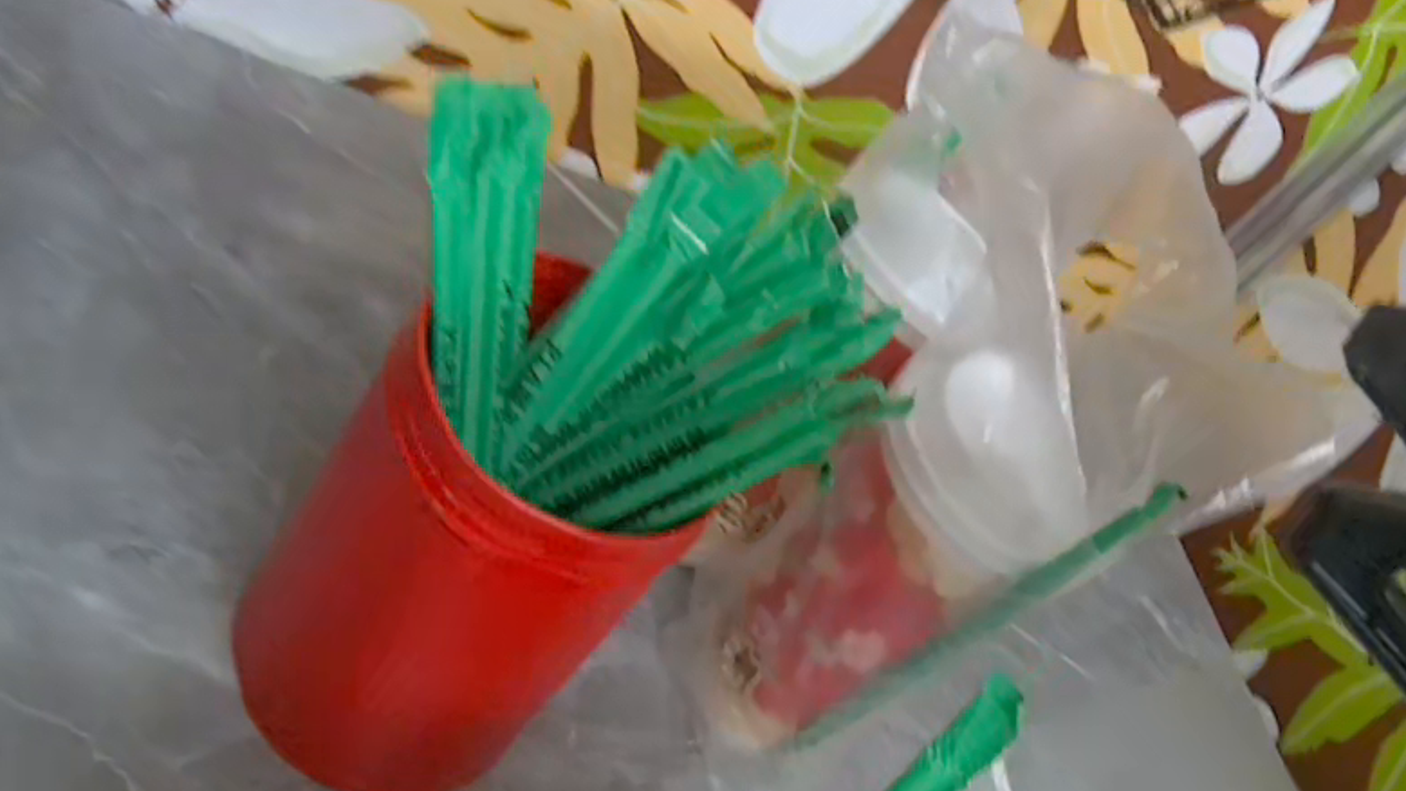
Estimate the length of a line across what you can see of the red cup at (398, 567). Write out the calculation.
Actual size ~ 9.2 cm
Edges: (307, 495), (555, 691)
Size in the image = sqrt((555 - 307)**2 + (691 - 495)**2) = 316 px
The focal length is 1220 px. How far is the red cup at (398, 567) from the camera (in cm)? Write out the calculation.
Distance = focal length * actual size / size in the image = 1220 * 9.2 / 316 = 35.5 cm
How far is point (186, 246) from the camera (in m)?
0.492
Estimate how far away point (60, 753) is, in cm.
36.1
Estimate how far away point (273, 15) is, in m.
0.600
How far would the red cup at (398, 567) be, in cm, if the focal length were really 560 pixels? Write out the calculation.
Distance = focal length * actual size / size in the image = 560 * 9.2 / 316 = 16.3 cm
